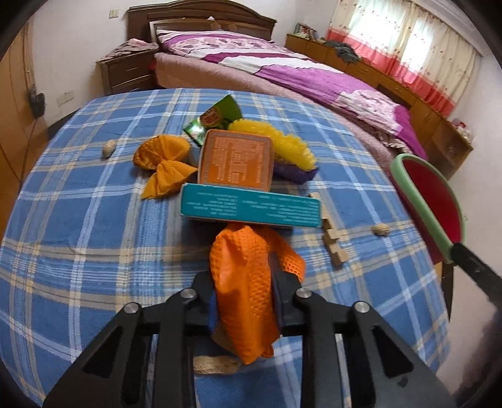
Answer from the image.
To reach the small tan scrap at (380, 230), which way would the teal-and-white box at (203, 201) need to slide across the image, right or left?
right
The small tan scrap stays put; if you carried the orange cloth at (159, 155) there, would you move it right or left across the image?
right
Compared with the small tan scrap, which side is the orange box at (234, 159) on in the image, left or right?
left
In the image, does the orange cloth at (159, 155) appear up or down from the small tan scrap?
up
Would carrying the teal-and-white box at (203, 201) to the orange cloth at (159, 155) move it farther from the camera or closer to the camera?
farther
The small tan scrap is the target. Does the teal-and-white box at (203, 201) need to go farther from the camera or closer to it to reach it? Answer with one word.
farther
